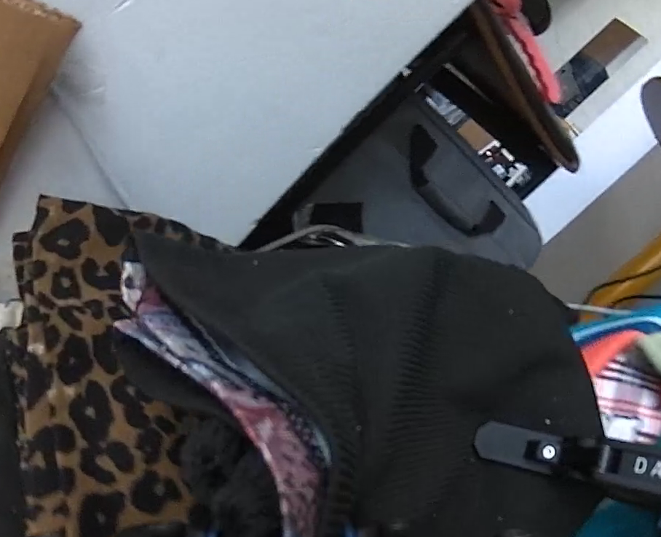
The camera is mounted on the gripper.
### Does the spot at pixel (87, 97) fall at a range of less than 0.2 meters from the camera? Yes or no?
No

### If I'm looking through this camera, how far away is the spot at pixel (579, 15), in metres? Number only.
2.55

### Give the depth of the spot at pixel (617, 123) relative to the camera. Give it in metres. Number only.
2.60

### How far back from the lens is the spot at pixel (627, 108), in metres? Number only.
2.55

